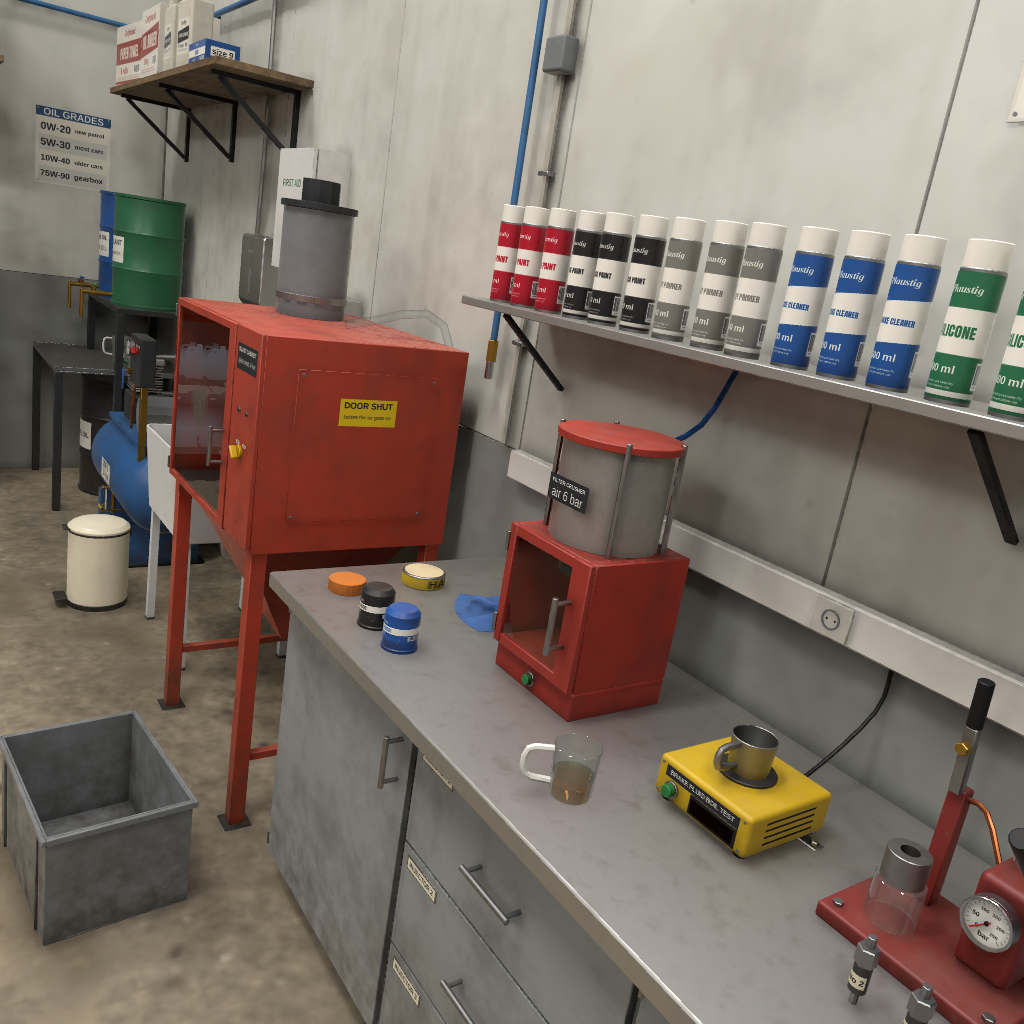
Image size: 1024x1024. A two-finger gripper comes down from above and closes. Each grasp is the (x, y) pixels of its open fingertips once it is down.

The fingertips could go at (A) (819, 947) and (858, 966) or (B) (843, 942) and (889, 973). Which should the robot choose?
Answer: B

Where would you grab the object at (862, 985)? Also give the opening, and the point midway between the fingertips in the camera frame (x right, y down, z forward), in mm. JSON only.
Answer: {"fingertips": [[846, 948], [885, 968]], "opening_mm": 48, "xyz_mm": [436, 550, 1099]}

